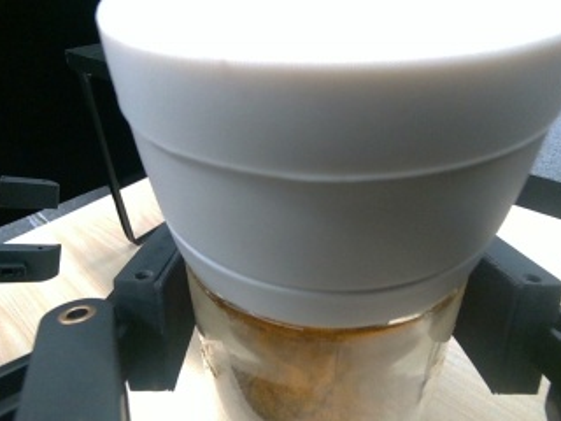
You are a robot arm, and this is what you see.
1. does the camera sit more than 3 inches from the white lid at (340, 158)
no
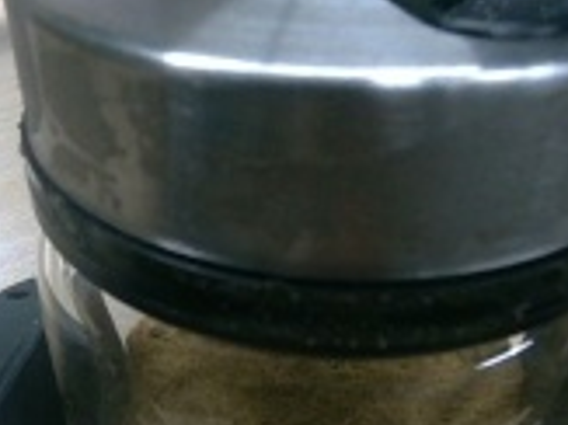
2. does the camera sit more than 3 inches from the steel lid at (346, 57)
no
